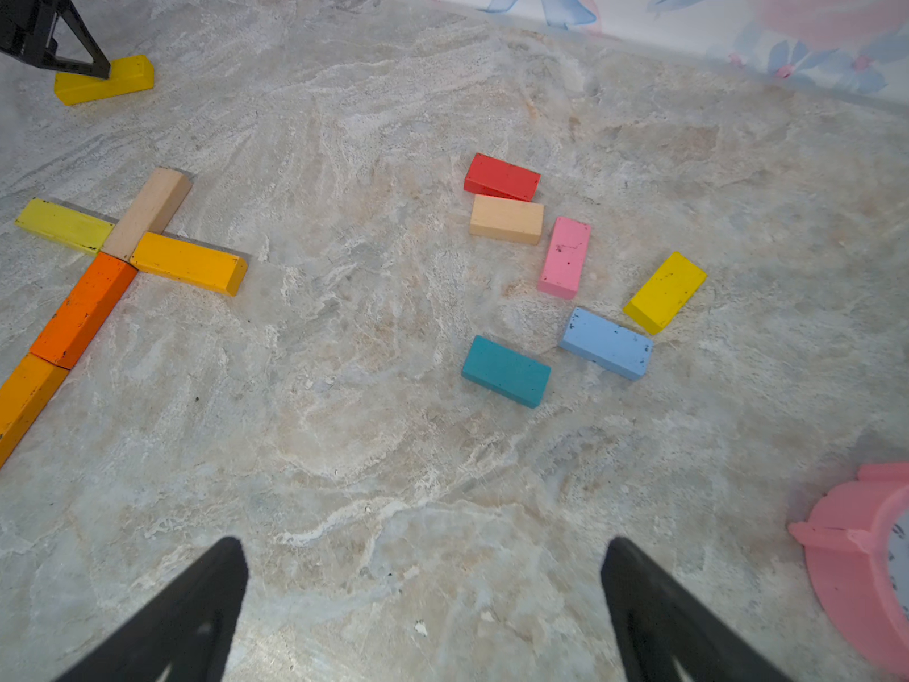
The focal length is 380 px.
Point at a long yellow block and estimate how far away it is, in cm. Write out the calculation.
Location: (165, 257)
Endpoints: (136, 248), (242, 278)
Size in the image = √((242 - 136)² + (278 - 248)²) = 110 px
True size ≈ 9.4 cm
Depth = focal length × true size / size in the image = 380 × 9.4 / 110 = 32.5 cm
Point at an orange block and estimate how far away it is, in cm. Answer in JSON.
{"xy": [71, 330], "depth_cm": 29.9}
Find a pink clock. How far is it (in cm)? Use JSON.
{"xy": [874, 557], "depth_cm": 21.5}
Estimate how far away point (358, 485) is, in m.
0.272
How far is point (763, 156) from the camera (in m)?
0.358
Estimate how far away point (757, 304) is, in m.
0.310
